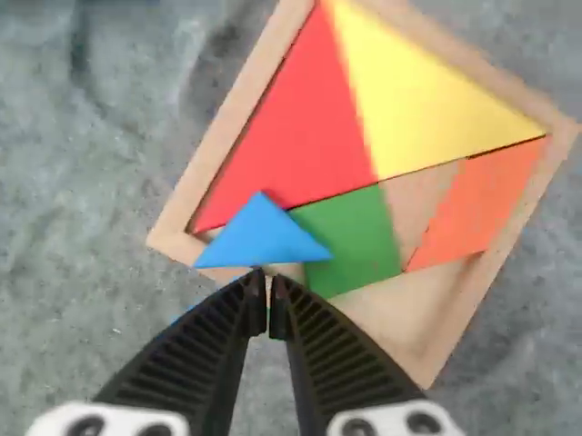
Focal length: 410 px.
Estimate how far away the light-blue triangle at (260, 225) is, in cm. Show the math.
Actual size ≈ 2.5 cm
Endpoints: (258, 192), (263, 264)
Apparent size = √((263 − 258)² + (264 − 192)²) = 72 px
Depth = focal length × actual size ÷ apparent size = 410 × 2.5 ÷ 72 = 14.2 cm
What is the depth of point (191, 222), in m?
0.14
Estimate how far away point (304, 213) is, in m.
0.14
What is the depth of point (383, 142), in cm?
14.8
